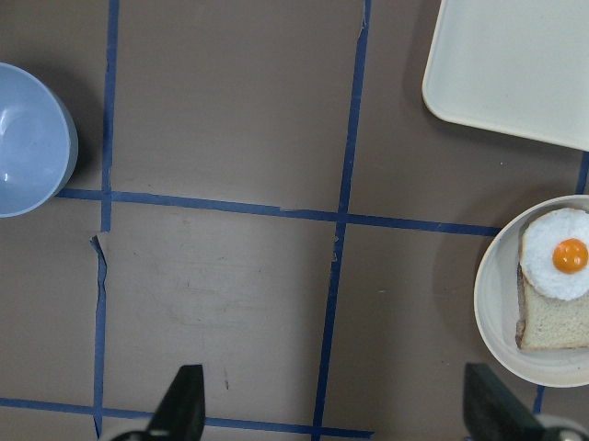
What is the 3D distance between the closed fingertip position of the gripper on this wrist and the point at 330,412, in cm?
34.3

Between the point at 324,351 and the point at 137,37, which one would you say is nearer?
the point at 137,37

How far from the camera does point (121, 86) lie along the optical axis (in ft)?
1.367

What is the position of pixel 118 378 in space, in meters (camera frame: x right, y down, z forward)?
(-0.194, 0.171, 0.458)

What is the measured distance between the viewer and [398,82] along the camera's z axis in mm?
419

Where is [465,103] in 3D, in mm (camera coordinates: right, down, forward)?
(165, -116, 421)

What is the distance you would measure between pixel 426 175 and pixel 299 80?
0.521ft

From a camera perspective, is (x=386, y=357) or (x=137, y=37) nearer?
(x=137, y=37)

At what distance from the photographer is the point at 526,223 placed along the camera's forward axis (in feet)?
1.390

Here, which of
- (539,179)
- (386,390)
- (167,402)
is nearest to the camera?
(167,402)

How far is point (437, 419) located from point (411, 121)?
1.065 ft

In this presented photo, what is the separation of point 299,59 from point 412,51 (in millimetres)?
111

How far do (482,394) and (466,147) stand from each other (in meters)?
0.343

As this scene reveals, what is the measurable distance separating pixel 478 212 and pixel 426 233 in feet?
0.186

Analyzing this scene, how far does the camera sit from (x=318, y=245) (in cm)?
44.1

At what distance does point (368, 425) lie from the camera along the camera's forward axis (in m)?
0.469

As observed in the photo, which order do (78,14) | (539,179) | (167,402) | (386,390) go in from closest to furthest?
1. (167,402)
2. (78,14)
3. (539,179)
4. (386,390)

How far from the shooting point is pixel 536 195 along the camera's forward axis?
0.437 metres

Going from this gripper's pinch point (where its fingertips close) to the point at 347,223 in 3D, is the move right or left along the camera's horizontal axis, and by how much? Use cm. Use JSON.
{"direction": "right", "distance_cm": 3.8}

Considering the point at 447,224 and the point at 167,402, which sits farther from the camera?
the point at 447,224

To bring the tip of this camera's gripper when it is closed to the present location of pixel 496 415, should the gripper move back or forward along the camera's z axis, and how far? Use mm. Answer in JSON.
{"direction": "back", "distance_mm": 39}

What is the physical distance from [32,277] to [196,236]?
6.95 inches

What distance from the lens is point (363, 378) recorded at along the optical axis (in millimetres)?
461

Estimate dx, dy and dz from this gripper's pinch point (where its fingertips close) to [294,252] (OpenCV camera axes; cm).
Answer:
(-1.6, -2.5, 28.1)

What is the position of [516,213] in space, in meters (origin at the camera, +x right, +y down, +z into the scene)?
(0.225, -0.006, 0.439)

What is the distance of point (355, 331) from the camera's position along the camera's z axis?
17.86 inches

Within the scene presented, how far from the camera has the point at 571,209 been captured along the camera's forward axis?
41.8 centimetres
